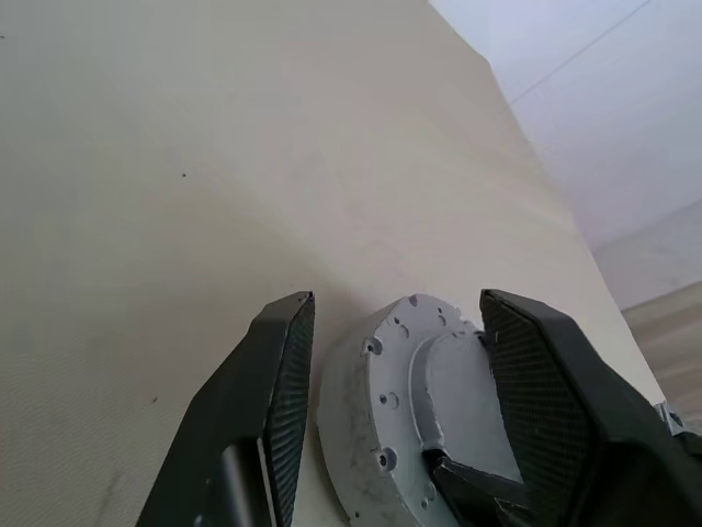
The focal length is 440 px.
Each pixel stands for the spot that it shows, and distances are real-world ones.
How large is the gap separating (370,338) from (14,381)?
0.289ft

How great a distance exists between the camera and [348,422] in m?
0.124

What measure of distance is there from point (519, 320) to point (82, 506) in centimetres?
10.2

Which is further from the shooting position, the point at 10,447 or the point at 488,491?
the point at 488,491

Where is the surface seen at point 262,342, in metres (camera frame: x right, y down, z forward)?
(-0.016, 0.014, 0.076)

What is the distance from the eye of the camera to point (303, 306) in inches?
4.24

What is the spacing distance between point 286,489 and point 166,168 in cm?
12.3

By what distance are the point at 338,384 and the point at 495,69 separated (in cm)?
78.7

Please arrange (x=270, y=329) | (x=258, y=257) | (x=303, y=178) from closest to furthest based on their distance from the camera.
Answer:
1. (x=270, y=329)
2. (x=258, y=257)
3. (x=303, y=178)

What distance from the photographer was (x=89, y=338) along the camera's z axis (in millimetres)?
109

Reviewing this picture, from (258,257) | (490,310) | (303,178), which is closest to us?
(490,310)

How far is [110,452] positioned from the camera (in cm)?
10.2

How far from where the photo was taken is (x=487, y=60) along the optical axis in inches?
30.06

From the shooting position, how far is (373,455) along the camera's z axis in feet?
0.376

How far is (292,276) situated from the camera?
0.575ft

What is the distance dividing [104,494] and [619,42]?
0.939 meters

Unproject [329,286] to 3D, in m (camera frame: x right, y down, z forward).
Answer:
(-0.010, 0.010, 0.188)

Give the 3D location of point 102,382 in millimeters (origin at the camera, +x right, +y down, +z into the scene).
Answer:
(-63, 30, 107)

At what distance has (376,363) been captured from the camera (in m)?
0.125

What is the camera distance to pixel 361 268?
0.211 m

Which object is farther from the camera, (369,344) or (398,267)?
(398,267)

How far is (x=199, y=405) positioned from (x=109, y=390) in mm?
57
